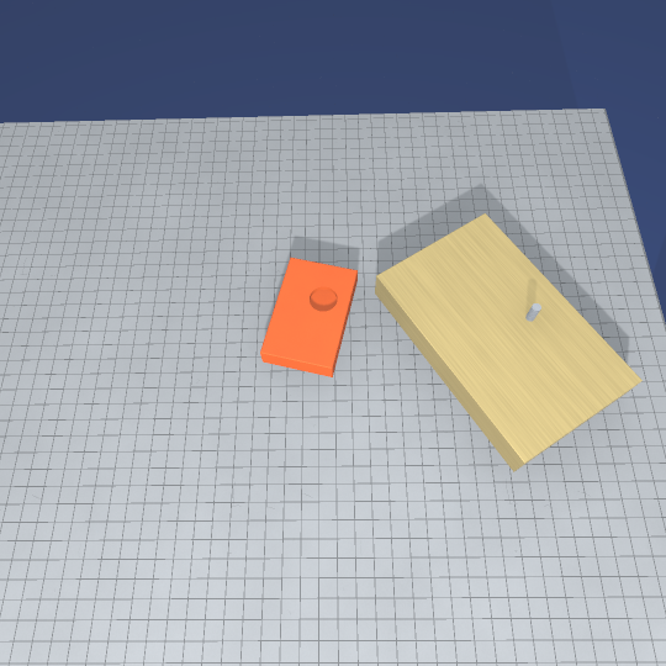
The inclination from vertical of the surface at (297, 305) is 90°.
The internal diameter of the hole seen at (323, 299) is 0.7 inches.
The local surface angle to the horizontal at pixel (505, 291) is 0°.
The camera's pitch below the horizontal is 65°.
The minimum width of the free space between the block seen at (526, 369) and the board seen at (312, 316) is 0.5 inches.
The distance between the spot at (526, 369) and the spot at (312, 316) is 5.0 inches.
